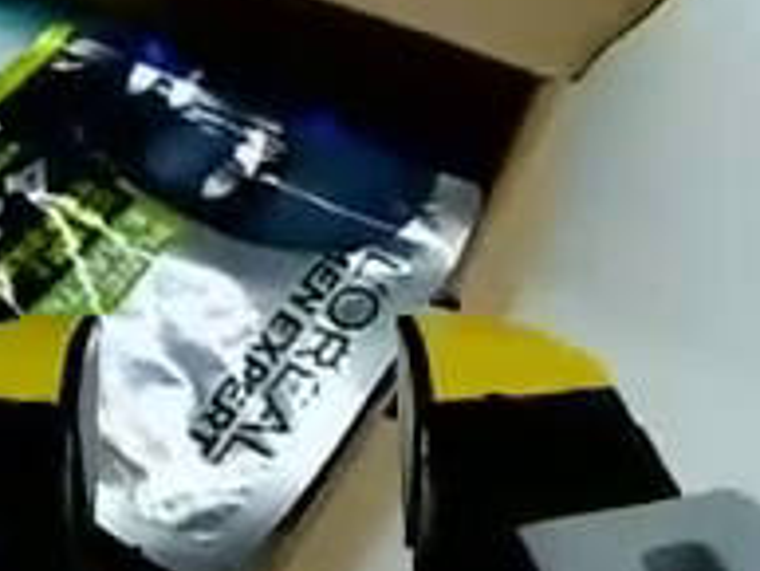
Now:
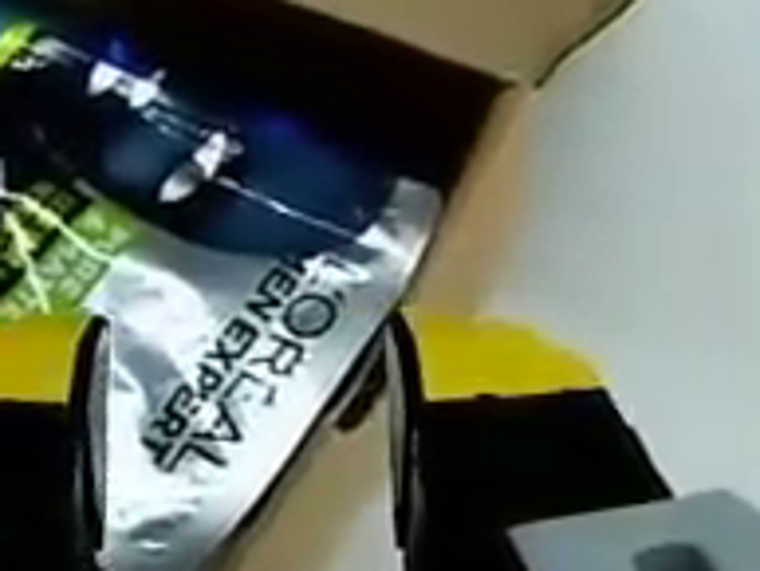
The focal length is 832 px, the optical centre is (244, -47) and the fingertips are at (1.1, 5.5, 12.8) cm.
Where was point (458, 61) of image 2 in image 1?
[497, 57]
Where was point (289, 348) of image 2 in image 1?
[334, 340]
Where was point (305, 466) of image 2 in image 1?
[353, 456]
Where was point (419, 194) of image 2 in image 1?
[459, 190]
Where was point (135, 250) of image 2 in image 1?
[178, 246]
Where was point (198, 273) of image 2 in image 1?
[242, 268]
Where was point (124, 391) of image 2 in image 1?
[171, 385]
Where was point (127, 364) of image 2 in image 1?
[174, 358]
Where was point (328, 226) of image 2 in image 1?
[371, 221]
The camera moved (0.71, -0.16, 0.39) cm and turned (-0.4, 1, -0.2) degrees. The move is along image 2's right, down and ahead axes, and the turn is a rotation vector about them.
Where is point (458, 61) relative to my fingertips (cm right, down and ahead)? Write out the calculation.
In image 1: (497, 57)
Lens distortion: too large to triangulate
Estimated depth ≈ 19.6 cm
Right of the camera ≈ 5.2 cm
Down from the camera ≈ 2.6 cm
Offset = (right, down, depth) − fingertips = (5.2, 2.6, 19.6) − (1.1, 5.5, 12.8) = (4.1, -2.9, 6.8) cm
Between the fingers? no
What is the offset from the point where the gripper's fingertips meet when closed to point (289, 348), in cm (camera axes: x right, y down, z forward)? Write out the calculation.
In image 1: (334, 340)
Lens distortion: too large to triangulate
Estimated depth ≈ 17.3 cm
Right of the camera ≈ 1.0 cm
Down from the camera ≈ 9.0 cm
Offset = (right, down, depth) − fingertips = (1.0, 9.0, 17.3) − (1.1, 5.5, 12.8) = (-0.1, 3.5, 4.5) cm
Between the fingers? no
